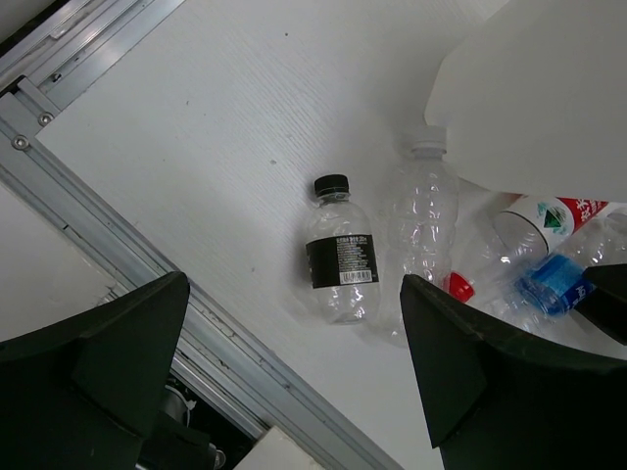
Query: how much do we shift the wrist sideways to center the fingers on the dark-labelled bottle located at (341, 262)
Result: It's 3.4 cm right.
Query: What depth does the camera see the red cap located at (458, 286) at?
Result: Approximately 37.8 cm.
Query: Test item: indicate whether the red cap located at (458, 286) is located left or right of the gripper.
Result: right
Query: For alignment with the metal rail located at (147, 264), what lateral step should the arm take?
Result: Estimate: 14.1 cm left.
